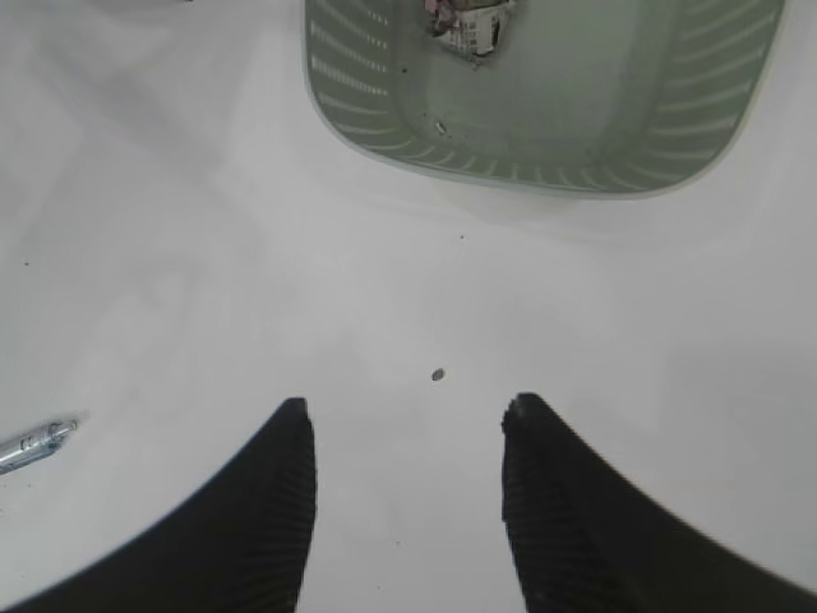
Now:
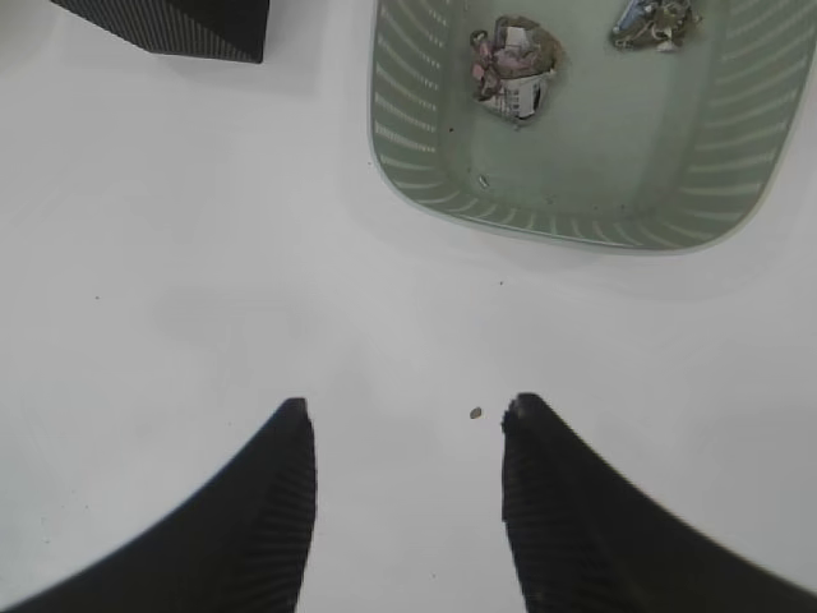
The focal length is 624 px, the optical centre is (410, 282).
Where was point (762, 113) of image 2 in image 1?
[737, 40]
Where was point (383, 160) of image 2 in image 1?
[323, 100]
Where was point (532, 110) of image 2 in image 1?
[491, 46]
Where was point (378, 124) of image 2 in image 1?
[320, 61]
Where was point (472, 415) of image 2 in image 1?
[435, 376]
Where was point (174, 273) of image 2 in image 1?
[109, 236]
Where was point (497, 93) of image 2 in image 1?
[452, 27]
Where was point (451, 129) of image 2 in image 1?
[404, 70]
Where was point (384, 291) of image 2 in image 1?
[339, 249]
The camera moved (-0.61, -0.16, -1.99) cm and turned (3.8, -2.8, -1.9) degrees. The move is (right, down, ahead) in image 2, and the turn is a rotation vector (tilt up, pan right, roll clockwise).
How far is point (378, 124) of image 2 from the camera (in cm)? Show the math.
Match in image 1: (320, 61)
Lens distortion: small
With the camera's turn undone = (320, 61) rotated by (-3.8, 2.8, 1.9) degrees = (359, 105)
Parallax in x = 359 - 378 = -19 px
Pixels from centre = 359 - 410 = -51 px
Depth = (focal length · move right - pixels from centre · move ahead) / parallax = (624 · (-0.61) - (-51) · (-1.99)) / (-19) = (-380.64 - 101.49) / (-19) = -482.13 / (-19) = 25.4 cm
